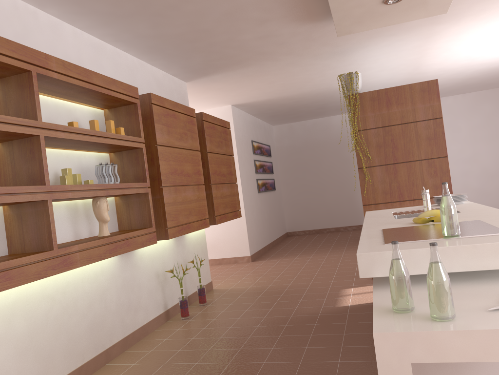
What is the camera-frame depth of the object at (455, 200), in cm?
345.1
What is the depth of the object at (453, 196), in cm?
345.1
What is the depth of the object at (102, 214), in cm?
293.2
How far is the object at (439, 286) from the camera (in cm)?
131.0
